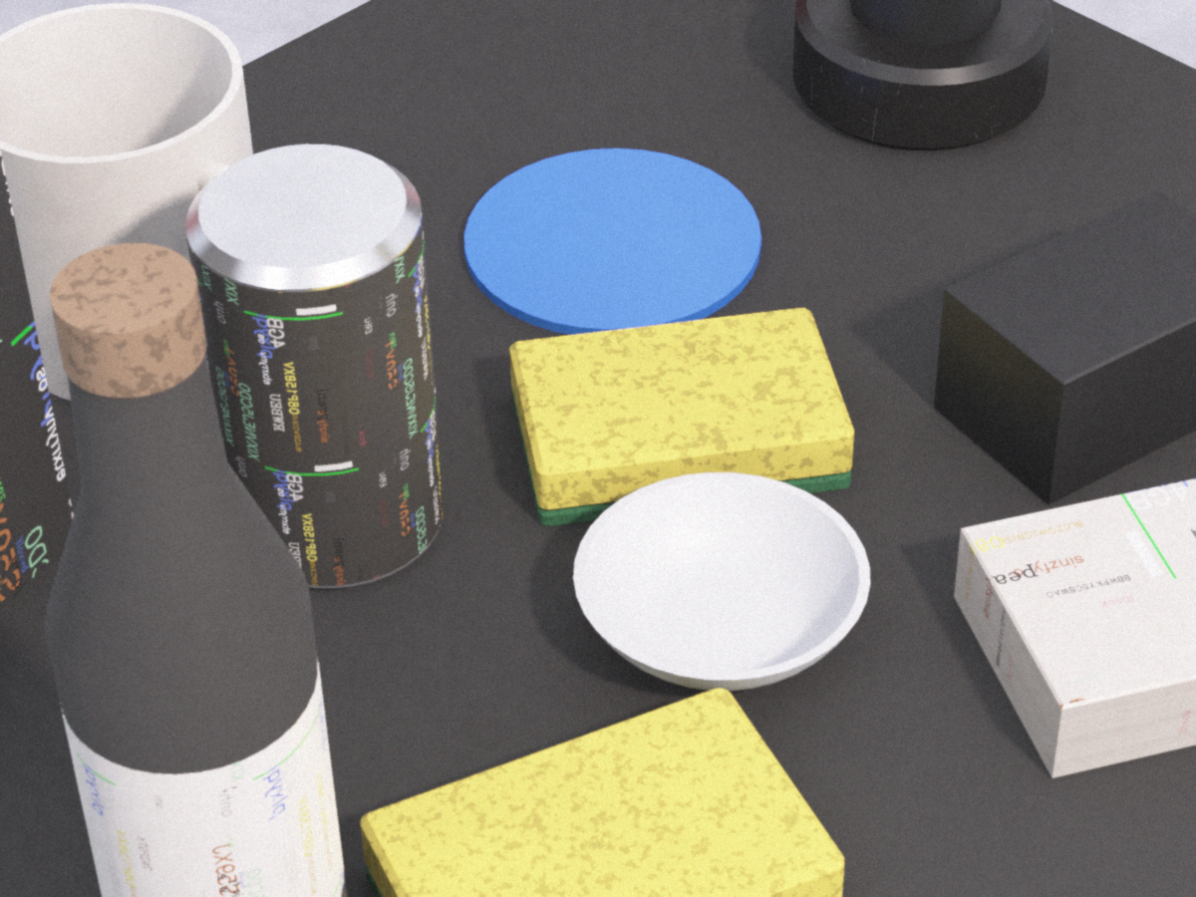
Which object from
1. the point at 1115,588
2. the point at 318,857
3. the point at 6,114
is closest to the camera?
the point at 318,857

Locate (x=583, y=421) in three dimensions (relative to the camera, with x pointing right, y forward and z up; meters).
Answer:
(-0.004, 0.839, 0.008)

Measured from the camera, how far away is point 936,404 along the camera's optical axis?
875 mm

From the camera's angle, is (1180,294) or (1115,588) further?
(1180,294)

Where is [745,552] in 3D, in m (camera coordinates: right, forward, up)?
(0.044, 0.820, -0.031)

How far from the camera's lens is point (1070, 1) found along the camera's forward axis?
8.222 feet

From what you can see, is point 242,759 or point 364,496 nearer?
point 242,759

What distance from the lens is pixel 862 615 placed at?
0.81 metres

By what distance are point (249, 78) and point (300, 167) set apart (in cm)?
26.2

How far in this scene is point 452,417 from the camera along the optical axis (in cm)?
87.9

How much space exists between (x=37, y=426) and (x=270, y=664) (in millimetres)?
224

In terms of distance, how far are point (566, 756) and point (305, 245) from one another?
0.514ft

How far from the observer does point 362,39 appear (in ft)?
3.42

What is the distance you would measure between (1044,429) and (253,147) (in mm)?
326

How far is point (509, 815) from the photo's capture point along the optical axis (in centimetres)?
72.0

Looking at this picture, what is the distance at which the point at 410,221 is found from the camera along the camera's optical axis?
758 millimetres

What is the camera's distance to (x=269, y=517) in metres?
0.80

